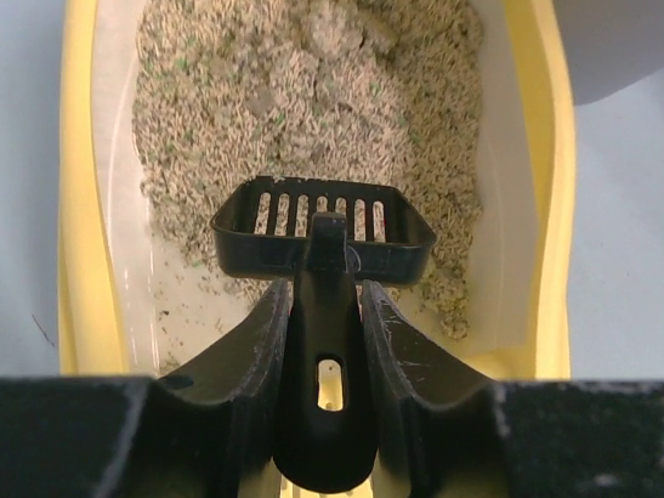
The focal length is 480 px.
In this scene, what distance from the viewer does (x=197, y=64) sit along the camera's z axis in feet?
1.07

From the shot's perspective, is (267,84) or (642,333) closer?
(267,84)

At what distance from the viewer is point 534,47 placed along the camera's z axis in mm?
249

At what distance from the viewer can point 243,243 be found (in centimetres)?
18.7

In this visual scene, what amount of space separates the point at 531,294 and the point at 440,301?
3.71 inches

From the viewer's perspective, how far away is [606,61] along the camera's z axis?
12.26 inches

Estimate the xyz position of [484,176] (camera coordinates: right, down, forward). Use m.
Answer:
(0.112, -0.053, 0.344)

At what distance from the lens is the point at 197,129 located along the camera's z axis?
32.4 cm

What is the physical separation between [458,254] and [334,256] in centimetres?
22.3

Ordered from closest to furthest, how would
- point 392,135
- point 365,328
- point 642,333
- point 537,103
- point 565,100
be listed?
point 365,328 < point 565,100 < point 537,103 < point 392,135 < point 642,333

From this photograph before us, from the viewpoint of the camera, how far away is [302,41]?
0.32 metres

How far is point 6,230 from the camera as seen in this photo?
12.61 inches

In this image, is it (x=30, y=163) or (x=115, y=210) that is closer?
(x=115, y=210)

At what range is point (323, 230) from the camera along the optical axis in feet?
0.52

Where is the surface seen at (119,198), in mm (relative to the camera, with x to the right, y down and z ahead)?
(-137, -33, 306)

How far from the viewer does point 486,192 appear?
0.34 m

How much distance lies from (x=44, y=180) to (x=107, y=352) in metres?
0.18

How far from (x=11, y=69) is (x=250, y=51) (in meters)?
0.18

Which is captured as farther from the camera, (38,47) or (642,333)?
(642,333)

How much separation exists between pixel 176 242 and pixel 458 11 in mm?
257

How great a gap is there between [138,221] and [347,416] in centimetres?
26.2

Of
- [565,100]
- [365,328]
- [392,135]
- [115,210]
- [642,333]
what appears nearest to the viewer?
[365,328]

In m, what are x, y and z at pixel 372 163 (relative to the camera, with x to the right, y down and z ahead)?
(0.028, -0.059, 0.324)
